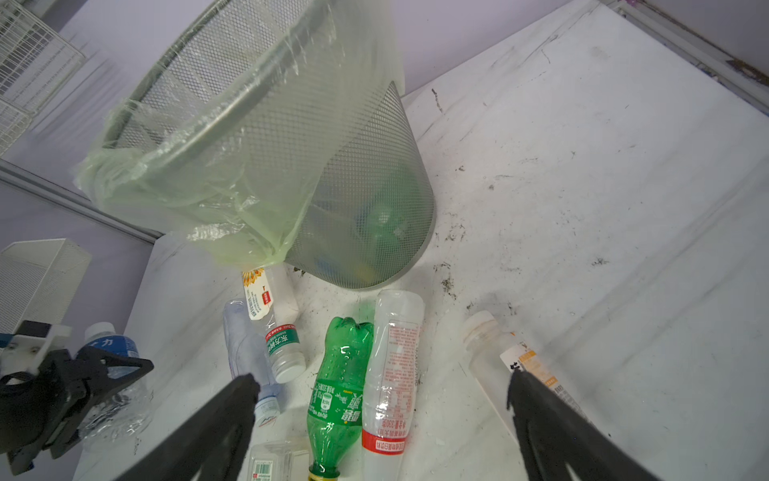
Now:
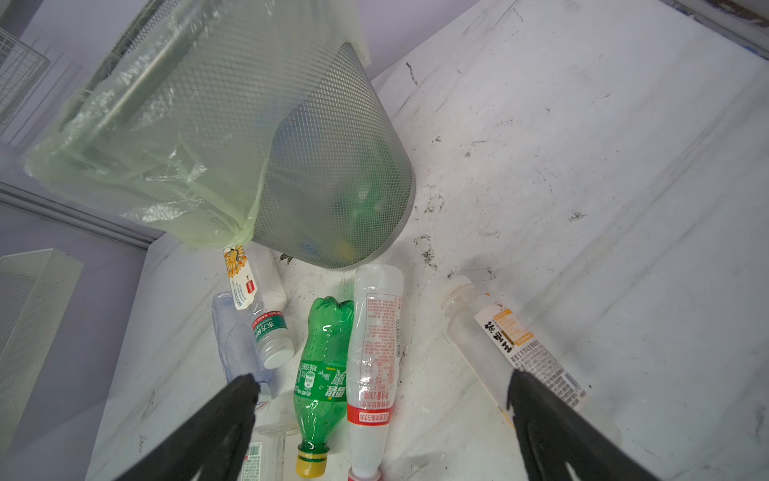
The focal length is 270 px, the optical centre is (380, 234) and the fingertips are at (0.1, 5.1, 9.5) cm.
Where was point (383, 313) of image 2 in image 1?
[405, 340]
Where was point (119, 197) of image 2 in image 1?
[169, 218]
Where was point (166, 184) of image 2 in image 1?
[217, 211]
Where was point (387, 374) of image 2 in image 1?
[406, 403]
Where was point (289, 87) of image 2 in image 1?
[342, 129]
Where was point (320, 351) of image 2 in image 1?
[337, 373]
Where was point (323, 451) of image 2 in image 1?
[334, 476]
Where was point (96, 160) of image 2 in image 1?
[161, 190]
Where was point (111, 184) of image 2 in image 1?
[165, 207]
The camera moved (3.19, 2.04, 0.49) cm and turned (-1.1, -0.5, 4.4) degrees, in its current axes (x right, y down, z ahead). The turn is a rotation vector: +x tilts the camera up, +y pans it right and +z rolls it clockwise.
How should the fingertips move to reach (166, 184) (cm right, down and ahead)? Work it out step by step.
Match in image 1: (217, 211)
Lens distortion: small
Corrected for the turn = (217, 211) rotated by (1.1, 0.5, -4.4) degrees = (219, 218)
Disparity in x = 219 − 166 = 53 px
Pixels from centre = 219 − 380 = -161 px
Depth = (focal length × move right − pixels from centre × move ahead) ÷ disparity = (270 × 3.19 − (-161) × 0.49) ÷ 53 = (861.3 − (-78.89)) ÷ 53 = 940.19 ÷ 53 = 17.7 cm
Right of the camera ≈ -14.0 cm
Down from the camera ≈ -3.0 cm
From the fingertips = (right, down, depth) − fingertips = (-14.0, -3.0, 17.7) − (0.1, 5.1, 9.5) = (-14.1, -8.1, 8.2) cm
Between the fingers? no
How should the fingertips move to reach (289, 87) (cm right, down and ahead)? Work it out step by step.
Match in image 1: (342, 129)
Lens distortion: small
Corrected for the turn = (342, 129) rotated by (1.1, 0.5, -4.4) degrees = (336, 126)
Disparity in x = 336 − 289 = 47 px
Pixels from centre = 336 − 380 = -44 px
Depth = (focal length × move right − pixels from centre × move ahead) ÷ disparity = (270 × 3.19 − (-44) × 0.49) ÷ 47 = (861.3 − (-21.56)) ÷ 47 = 882.86 ÷ 47 = 18.8 cm
Right of the camera ≈ -6.3 cm
Down from the camera ≈ -9.5 cm
From the fingertips = (right, down, depth) − fingertips = (-6.3, -9.5, 18.8) − (0.1, 5.1, 9.5) = (-6.4, -14.6, 9.3) cm
Between the fingers? no
